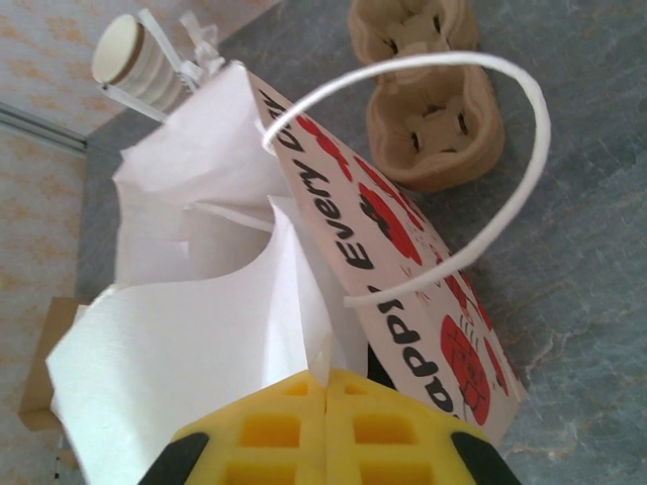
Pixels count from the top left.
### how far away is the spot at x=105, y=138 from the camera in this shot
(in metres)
0.821 m

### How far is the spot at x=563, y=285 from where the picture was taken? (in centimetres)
32.7 cm

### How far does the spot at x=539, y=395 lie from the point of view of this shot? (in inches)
12.6 in

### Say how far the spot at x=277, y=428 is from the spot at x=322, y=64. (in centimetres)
52.8 cm

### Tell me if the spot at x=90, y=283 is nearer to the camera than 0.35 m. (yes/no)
no

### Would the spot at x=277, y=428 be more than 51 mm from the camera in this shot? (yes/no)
yes

